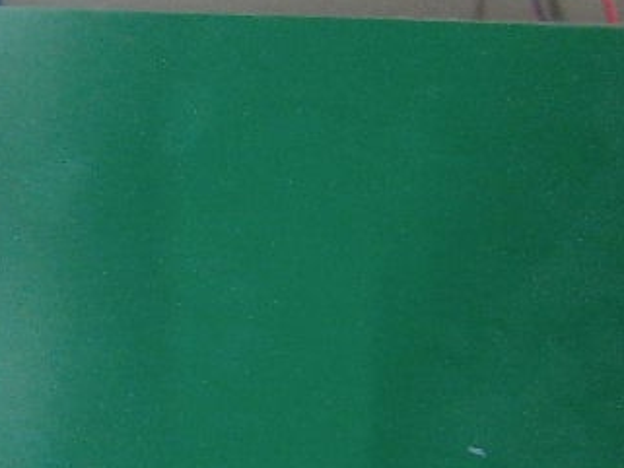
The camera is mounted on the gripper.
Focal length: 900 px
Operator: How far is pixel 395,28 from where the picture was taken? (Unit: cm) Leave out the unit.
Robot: 23.3
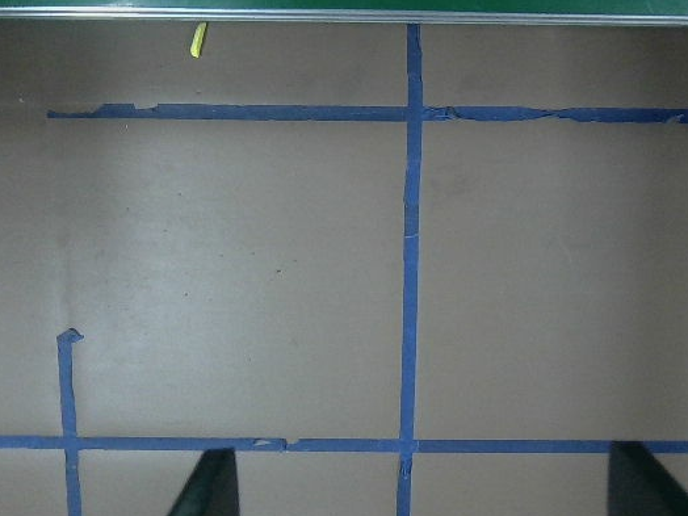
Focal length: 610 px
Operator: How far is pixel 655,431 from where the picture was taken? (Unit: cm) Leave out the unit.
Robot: 44.4
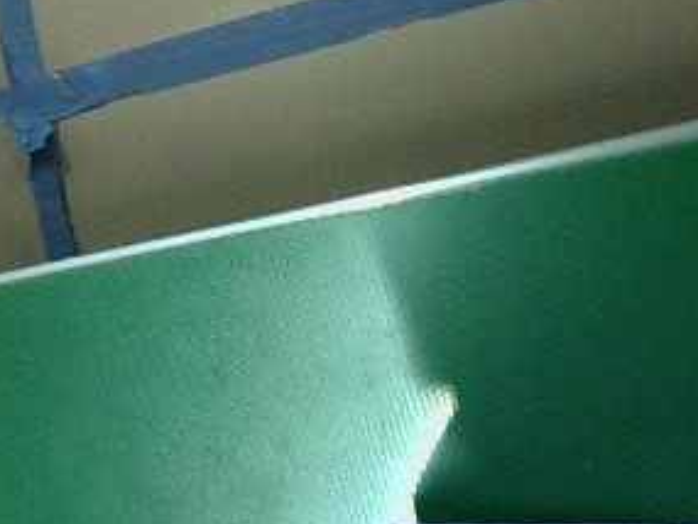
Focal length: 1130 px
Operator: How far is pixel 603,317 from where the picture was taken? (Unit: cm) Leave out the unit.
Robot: 14.1
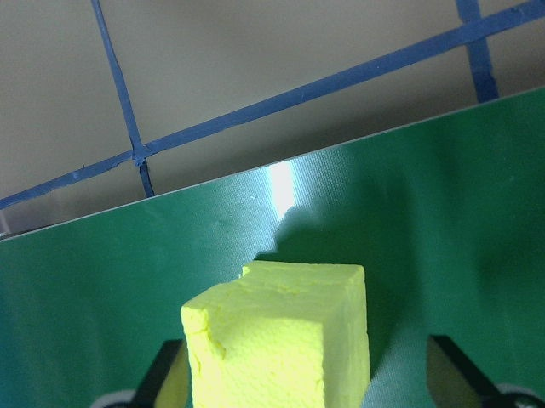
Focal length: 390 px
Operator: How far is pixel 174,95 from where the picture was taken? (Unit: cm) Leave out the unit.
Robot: 28.8
